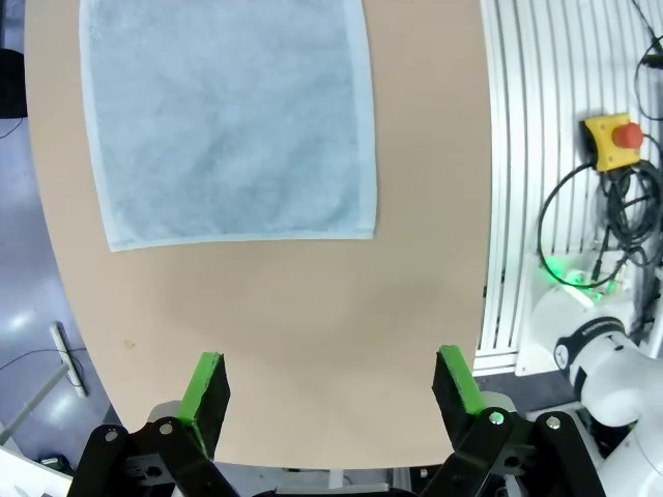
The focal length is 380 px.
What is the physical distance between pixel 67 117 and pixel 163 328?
32.0 cm

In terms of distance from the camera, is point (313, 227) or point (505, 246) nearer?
point (313, 227)

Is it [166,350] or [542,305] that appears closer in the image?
[166,350]

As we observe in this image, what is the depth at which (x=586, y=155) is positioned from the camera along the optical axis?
0.49 metres

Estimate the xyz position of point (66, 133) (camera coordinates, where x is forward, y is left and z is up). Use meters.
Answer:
(0.392, 0.348, 0.160)

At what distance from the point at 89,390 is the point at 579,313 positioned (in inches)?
91.61

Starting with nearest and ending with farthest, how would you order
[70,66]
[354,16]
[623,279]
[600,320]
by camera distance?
[354,16], [70,66], [600,320], [623,279]

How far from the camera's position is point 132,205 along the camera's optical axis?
1.382 feet

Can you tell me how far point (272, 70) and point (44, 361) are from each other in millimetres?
2374

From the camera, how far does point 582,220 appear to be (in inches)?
20.71

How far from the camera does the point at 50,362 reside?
176.5 cm

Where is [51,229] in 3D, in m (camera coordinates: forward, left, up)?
(0.445, 0.410, 0.037)

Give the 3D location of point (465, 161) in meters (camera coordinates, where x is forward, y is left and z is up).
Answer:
(0.378, -0.144, 0.100)

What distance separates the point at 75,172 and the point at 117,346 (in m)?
0.27

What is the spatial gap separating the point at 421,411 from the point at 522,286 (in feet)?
0.88

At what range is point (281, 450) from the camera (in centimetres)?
55.8

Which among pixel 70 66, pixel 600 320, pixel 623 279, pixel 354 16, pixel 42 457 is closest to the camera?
pixel 354 16

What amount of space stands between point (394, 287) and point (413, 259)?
4.1cm

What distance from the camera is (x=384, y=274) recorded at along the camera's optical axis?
432 millimetres

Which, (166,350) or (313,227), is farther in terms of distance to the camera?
(166,350)

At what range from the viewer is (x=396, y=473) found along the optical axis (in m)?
1.70

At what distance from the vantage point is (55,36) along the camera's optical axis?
343 mm

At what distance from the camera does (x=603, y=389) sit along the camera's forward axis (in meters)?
0.36
